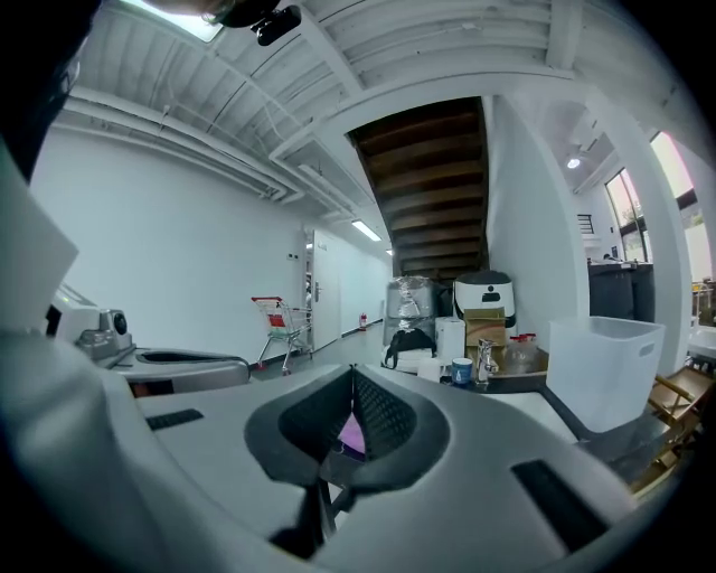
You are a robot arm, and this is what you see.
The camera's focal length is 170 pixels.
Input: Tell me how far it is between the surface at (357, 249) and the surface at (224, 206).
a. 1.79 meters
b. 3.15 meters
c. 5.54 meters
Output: b
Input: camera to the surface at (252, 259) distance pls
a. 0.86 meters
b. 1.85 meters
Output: b
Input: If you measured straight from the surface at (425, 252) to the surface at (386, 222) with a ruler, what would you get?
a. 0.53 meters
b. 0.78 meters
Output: b
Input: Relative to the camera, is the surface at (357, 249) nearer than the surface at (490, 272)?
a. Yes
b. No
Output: b
